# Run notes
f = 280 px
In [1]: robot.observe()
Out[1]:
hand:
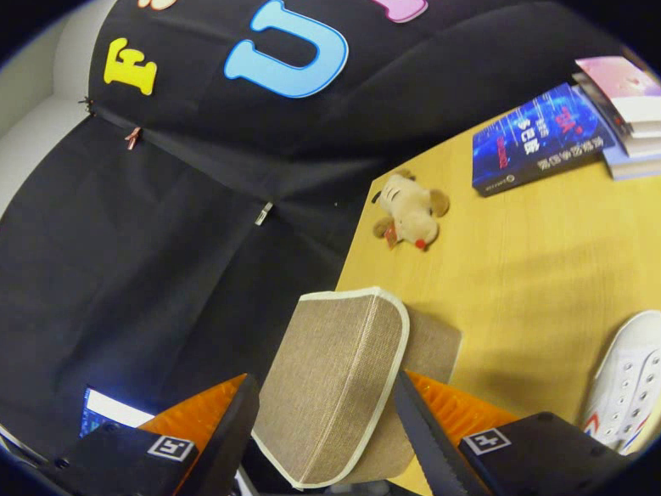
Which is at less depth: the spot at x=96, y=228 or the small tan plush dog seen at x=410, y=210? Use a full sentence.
Between the spot at x=96, y=228 and the small tan plush dog seen at x=410, y=210, the lens is nearest to the small tan plush dog seen at x=410, y=210.
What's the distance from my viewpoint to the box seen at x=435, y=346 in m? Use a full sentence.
The box seen at x=435, y=346 is at a depth of 0.300 m.
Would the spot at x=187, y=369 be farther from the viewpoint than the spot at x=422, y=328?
yes
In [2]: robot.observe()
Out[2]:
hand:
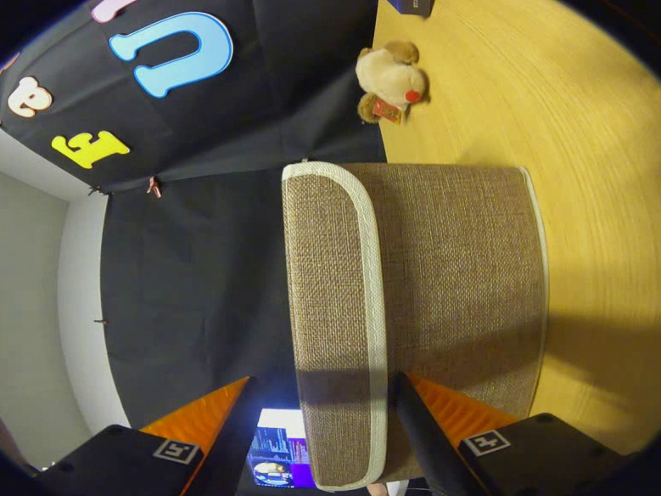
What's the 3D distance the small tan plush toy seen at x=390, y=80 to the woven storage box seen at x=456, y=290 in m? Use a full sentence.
The 3D distance between the small tan plush toy seen at x=390, y=80 and the woven storage box seen at x=456, y=290 comes to 0.335 m.
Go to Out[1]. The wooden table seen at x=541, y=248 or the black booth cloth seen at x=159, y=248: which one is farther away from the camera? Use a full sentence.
Between the black booth cloth seen at x=159, y=248 and the wooden table seen at x=541, y=248, the one that lies farther from the camera is the black booth cloth.
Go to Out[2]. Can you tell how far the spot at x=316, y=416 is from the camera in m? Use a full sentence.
The distance from the camera to the spot at x=316, y=416 is 0.124 m.
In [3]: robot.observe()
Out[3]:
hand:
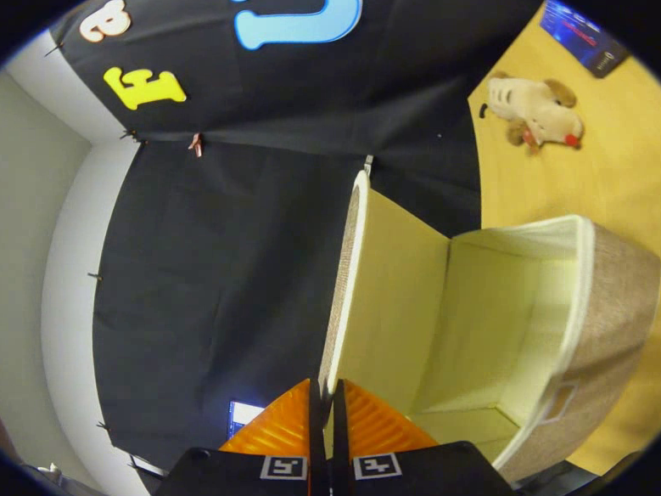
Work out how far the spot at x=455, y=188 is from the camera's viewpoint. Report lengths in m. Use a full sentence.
From where the picture was taken, the spot at x=455, y=188 is about 0.919 m away.
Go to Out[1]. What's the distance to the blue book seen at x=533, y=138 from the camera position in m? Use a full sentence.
The distance from the camera to the blue book seen at x=533, y=138 is 0.317 m.
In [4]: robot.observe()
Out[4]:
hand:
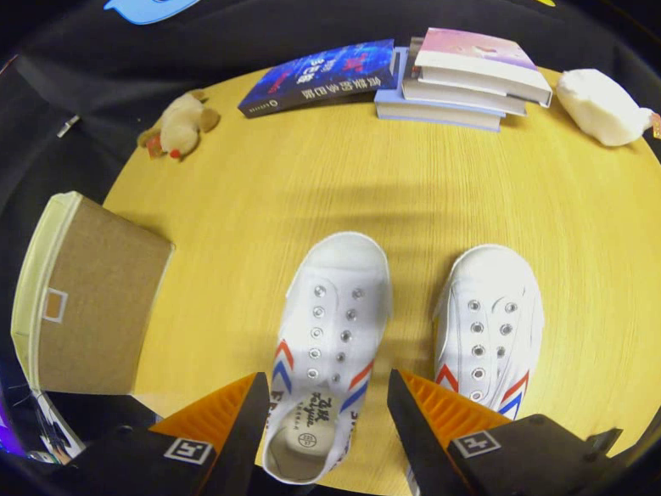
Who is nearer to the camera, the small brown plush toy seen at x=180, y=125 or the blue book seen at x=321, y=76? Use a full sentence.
From the camera's viewpoint, the closer of the small brown plush toy seen at x=180, y=125 and the blue book seen at x=321, y=76 is the blue book.
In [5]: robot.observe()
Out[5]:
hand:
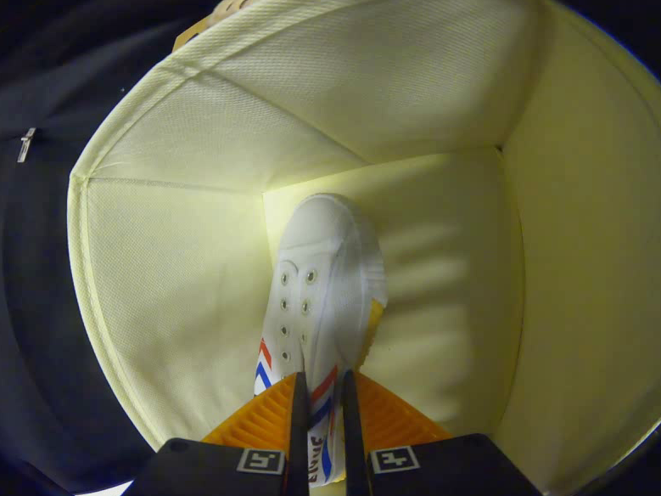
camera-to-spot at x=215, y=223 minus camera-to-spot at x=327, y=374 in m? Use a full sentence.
The depth gap between the spot at x=327, y=374 and the farther spot at x=215, y=223 is 0.051 m.
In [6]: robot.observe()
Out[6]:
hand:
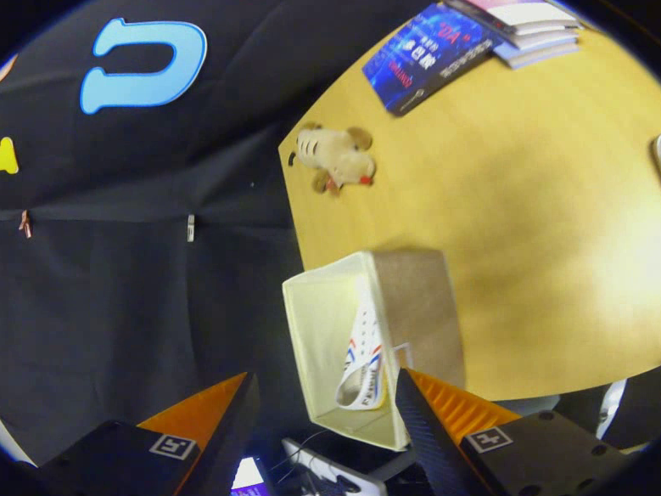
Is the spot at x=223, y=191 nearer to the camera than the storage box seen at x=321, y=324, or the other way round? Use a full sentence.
Checking the storage box seen at x=321, y=324 against the spot at x=223, y=191, the one with less depth is the storage box seen at x=321, y=324.
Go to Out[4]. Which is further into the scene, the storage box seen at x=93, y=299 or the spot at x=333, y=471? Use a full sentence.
Comparing the spot at x=333, y=471 and the storage box seen at x=93, y=299, the more distant object is the storage box seen at x=93, y=299.
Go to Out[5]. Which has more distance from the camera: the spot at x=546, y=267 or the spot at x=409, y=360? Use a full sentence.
When the spot at x=409, y=360 and the spot at x=546, y=267 are compared by camera distance, the farther is the spot at x=409, y=360.
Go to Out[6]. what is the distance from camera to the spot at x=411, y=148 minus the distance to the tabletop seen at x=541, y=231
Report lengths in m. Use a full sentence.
Measured from the camera, the spot at x=411, y=148 sits behind the tabletop seen at x=541, y=231 by 0.162 m.
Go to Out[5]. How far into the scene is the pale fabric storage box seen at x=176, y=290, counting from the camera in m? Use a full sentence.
Looking through the camera, the pale fabric storage box seen at x=176, y=290 is about 0.141 m away.
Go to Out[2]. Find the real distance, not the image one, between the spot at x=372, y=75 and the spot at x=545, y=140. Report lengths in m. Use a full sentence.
The Euclidean distance from the spot at x=372, y=75 to the spot at x=545, y=140 measures 0.307 m.
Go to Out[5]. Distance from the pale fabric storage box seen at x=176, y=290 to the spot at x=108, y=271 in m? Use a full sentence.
The segment joining the spot at x=108, y=271 and the pale fabric storage box seen at x=176, y=290 has a length of 0.046 m.
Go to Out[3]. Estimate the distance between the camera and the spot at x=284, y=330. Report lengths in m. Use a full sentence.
The distance from the camera to the spot at x=284, y=330 is 0.893 m.
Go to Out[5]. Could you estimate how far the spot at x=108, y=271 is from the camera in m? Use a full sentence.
The spot at x=108, y=271 is at a depth of 0.102 m.
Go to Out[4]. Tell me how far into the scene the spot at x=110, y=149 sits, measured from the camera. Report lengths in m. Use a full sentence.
From the look of it, the spot at x=110, y=149 is 0.755 m from the camera.
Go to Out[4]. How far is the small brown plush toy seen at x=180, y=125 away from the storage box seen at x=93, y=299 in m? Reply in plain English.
Straight-line distance, the small brown plush toy seen at x=180, y=125 to the storage box seen at x=93, y=299: 0.391 m.
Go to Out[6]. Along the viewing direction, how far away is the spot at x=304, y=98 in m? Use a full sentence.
The camera is separated from the spot at x=304, y=98 by 0.698 m.
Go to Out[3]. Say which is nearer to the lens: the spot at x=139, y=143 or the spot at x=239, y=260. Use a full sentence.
Out of the spot at x=139, y=143 and the spot at x=239, y=260, closest to the camera is the spot at x=239, y=260.
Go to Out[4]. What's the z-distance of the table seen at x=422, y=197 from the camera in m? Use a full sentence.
The z-distance from the camera to the table seen at x=422, y=197 is 0.271 m.
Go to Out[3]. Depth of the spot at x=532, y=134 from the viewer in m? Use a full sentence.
The spot at x=532, y=134 is at a depth of 0.299 m.
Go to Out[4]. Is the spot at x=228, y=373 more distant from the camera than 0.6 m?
no
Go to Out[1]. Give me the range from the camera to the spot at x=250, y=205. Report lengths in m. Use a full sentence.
The spot at x=250, y=205 is at a depth of 1.090 m.
